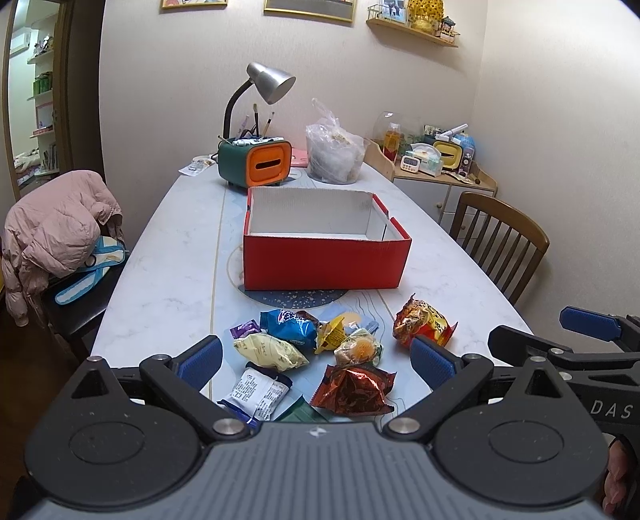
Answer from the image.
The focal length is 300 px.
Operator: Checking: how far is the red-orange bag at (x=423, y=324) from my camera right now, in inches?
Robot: 15.8 inches
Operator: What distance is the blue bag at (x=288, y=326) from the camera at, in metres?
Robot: 0.375 metres
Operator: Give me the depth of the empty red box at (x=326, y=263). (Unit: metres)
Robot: 0.484 metres
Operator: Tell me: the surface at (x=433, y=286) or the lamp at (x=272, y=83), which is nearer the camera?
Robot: the surface at (x=433, y=286)
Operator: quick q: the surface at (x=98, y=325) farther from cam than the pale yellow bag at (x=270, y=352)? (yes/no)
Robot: yes
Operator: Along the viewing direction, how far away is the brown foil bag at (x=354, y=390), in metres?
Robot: 0.315 metres
